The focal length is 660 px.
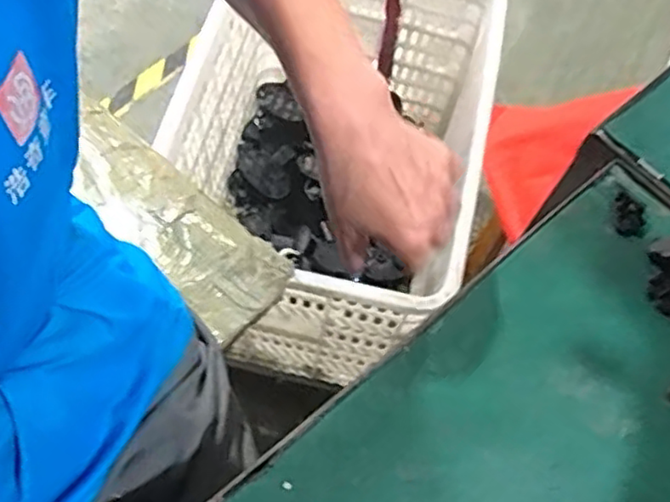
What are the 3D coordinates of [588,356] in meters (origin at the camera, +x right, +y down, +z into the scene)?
(0.184, 0.078, 0.474)

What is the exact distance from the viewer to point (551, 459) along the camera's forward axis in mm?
437

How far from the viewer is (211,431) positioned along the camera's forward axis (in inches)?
19.50

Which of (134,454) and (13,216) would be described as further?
(134,454)

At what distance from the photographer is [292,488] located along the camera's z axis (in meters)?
0.42

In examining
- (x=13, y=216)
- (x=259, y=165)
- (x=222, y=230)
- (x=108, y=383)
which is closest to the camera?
(x=13, y=216)

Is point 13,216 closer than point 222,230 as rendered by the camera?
Yes

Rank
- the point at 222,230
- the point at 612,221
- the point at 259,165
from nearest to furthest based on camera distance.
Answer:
the point at 612,221
the point at 222,230
the point at 259,165

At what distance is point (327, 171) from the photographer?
393 mm

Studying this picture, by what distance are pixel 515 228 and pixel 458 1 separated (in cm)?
44.5

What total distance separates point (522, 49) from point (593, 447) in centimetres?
145.8

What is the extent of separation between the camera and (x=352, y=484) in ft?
1.39

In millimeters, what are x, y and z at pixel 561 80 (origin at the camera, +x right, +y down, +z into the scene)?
(553, -408, 1663)

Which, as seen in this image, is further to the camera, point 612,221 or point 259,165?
point 259,165

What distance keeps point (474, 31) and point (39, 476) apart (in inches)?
38.87

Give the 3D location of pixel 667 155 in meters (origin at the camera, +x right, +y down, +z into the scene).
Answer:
(0.286, -0.080, 0.578)

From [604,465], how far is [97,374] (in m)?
0.34

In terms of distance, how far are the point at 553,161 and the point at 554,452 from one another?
0.57m

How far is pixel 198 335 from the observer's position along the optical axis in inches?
21.14

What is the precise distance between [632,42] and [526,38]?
24.5 centimetres

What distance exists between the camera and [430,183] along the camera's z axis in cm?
41.5

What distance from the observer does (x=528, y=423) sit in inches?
17.73

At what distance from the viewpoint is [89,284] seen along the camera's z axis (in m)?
0.43
